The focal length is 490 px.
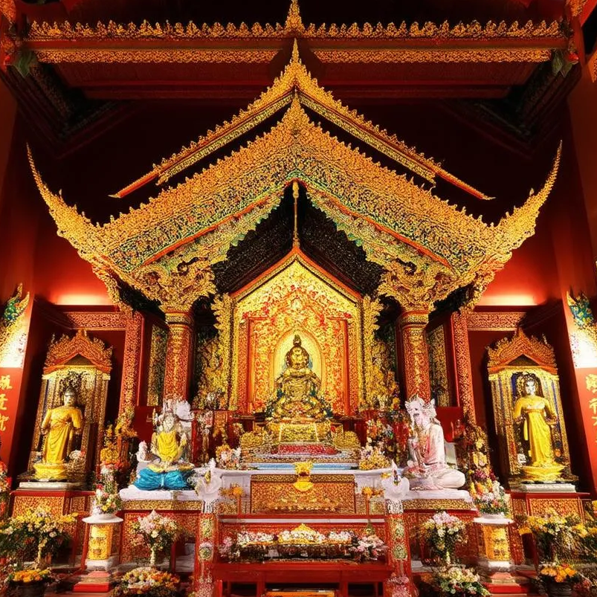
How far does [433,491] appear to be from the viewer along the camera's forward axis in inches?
244

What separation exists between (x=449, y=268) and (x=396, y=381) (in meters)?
2.34

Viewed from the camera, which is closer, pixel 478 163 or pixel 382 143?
pixel 382 143

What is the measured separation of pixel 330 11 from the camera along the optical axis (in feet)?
37.5

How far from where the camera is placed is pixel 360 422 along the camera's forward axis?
8.11 metres

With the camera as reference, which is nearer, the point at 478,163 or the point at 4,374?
the point at 4,374

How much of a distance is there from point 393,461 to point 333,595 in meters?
2.98

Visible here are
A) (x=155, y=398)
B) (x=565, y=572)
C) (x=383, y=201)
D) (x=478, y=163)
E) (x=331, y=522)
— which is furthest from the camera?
(x=478, y=163)

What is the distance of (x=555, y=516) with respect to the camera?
5.62 metres

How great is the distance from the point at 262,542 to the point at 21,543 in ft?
8.15

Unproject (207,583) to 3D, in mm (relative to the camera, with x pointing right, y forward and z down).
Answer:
(-817, 4271, 2568)

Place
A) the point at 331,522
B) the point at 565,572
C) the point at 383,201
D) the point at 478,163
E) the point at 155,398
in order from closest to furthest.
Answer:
1. the point at 565,572
2. the point at 331,522
3. the point at 383,201
4. the point at 155,398
5. the point at 478,163

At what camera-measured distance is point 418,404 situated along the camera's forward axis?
22.6ft

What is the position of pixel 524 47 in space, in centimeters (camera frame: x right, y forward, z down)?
(370, 821, -409)

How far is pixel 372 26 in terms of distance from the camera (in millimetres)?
11218

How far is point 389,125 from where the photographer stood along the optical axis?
10498 millimetres

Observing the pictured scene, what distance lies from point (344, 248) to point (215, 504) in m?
4.98

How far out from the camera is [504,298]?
897 centimetres

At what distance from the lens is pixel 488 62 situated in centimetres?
879

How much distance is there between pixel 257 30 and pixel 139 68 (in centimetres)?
268

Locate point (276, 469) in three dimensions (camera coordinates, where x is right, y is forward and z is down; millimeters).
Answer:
(-297, 6611, 2362)

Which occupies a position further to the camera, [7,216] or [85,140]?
[85,140]

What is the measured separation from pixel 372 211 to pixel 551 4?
5064 millimetres
